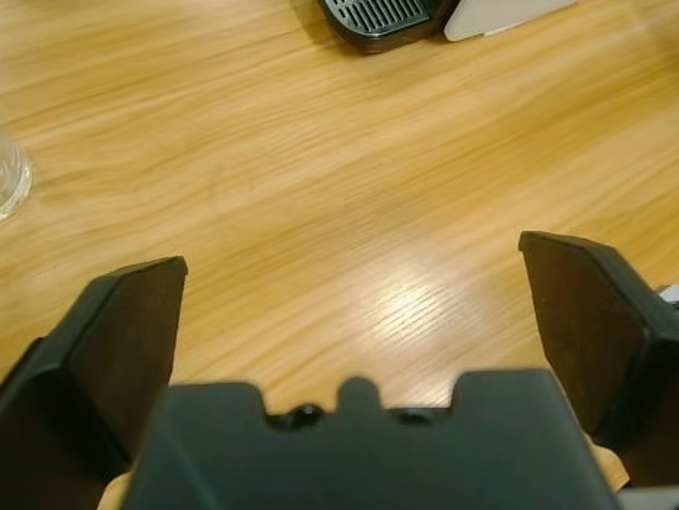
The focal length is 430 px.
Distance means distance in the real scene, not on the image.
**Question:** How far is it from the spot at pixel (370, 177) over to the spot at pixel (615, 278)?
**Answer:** Approx. 10.3 in

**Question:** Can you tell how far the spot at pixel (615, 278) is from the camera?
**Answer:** Approx. 3.3 in

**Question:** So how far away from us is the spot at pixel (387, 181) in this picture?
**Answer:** Approx. 13.3 in

